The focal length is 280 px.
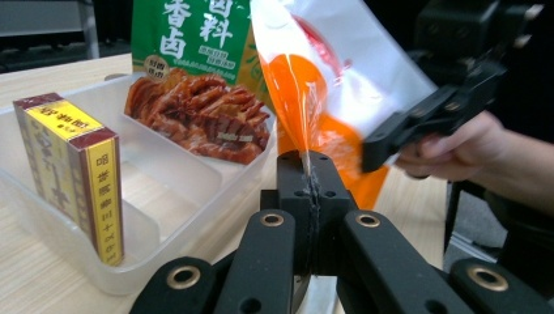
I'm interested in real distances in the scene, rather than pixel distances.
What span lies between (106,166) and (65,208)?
0.165 feet

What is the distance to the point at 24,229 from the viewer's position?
0.23 m

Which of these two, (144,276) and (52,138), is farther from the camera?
(144,276)

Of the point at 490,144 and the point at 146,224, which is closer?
the point at 146,224

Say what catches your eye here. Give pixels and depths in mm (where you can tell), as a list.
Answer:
- clear tray (163, 190)
- upright red-and-yellow box (71, 177): 161 mm

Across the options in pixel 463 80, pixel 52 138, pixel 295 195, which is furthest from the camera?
pixel 463 80

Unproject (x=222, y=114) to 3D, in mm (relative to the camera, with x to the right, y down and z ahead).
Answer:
(-59, -47, 310)

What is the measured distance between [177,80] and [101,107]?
0.08 metres

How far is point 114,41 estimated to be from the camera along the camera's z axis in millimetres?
2115

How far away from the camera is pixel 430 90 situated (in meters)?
0.19

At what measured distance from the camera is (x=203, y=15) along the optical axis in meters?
0.26

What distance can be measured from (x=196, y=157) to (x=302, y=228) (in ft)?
0.67

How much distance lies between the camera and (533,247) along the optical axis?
34.5cm

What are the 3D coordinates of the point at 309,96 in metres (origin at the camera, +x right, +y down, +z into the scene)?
(0.013, -0.025, 0.116)

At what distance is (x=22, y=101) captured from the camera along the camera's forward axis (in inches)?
6.34

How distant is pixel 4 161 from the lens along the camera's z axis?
20.8 cm

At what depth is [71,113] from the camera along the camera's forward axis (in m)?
0.16
